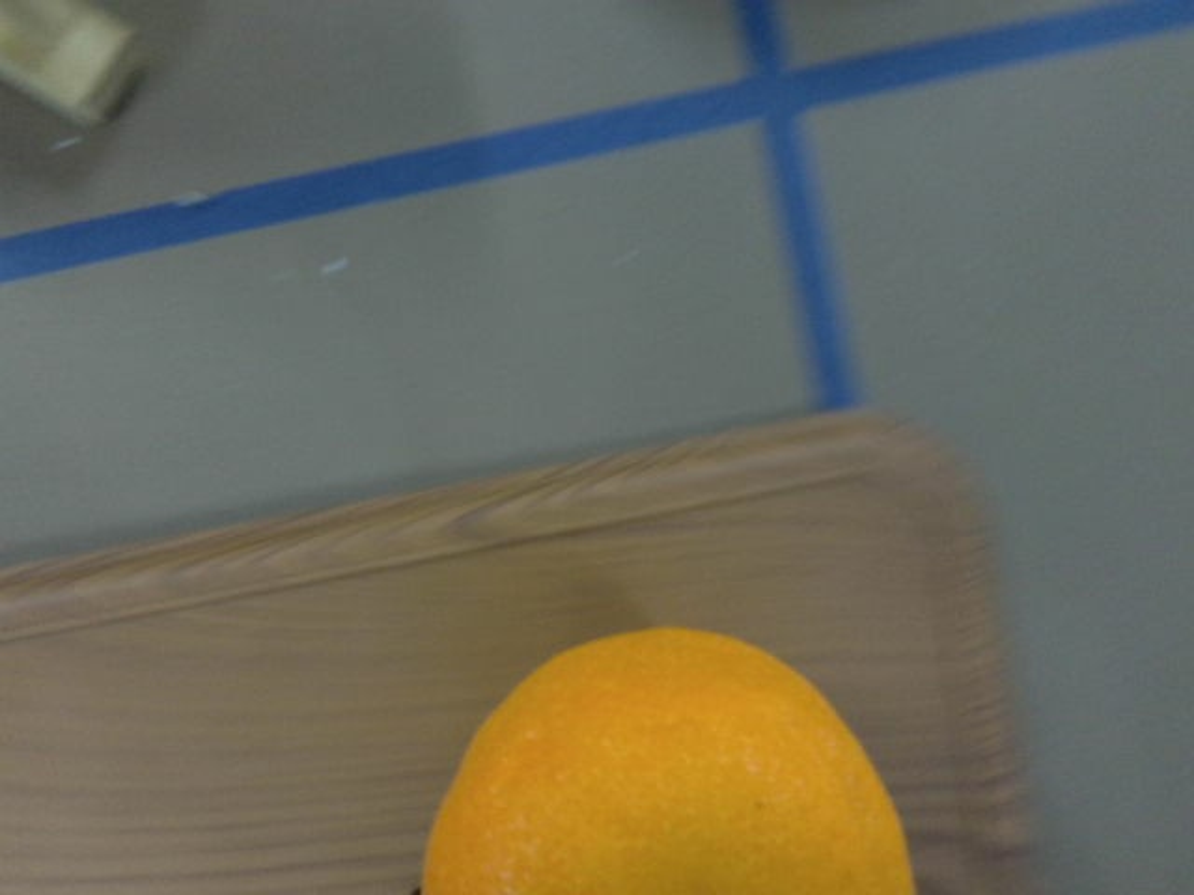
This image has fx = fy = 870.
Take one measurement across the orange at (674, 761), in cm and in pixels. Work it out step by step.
Actual size: about 7.1 cm
Endpoints: (463, 761), (870, 761)
Size in the image = 870 - 463 = 407 px
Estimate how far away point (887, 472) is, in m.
0.189
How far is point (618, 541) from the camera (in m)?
0.184
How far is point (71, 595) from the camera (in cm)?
17.8
